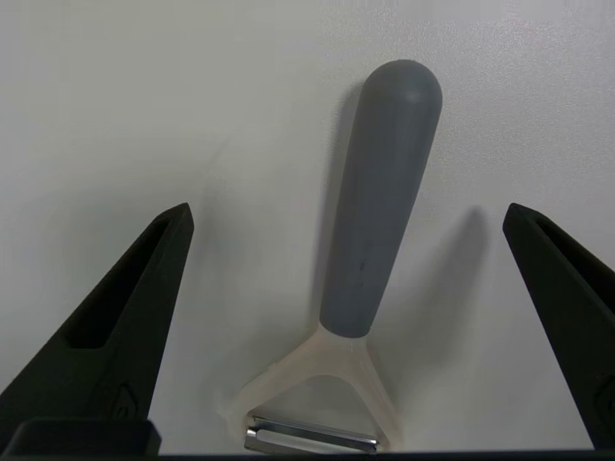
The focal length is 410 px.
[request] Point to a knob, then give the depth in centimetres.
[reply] not in frame
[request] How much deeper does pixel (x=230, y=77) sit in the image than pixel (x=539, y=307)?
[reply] 3.3 cm
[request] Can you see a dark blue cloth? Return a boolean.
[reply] false
